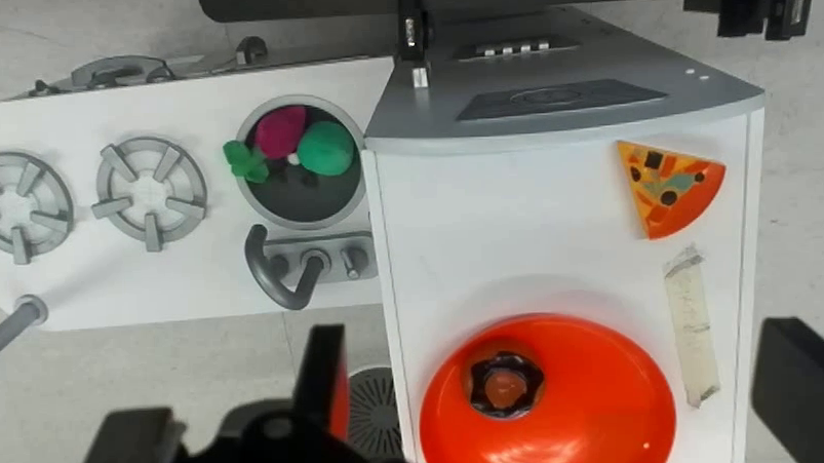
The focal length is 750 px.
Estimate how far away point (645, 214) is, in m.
0.489
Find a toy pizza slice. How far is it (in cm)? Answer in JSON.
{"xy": [671, 191], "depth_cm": 48.3}
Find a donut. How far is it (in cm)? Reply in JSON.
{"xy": [503, 383], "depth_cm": 53.3}
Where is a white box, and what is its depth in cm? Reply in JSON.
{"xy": [503, 239], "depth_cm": 51.7}
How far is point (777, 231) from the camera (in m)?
1.364
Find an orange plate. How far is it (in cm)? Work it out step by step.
Position in the image: (583, 432)
Edge pixels: (419, 430), (673, 402)
Apparent size = sqrt((673 - 419)^2 + (430 - 402)^2) = 256 px
Physical size ≈ 18.3 cm
Depth = focal length * physical size / apparent size = 750 * 18.3 / 256 = 53.6 cm
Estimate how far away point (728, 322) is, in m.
0.524
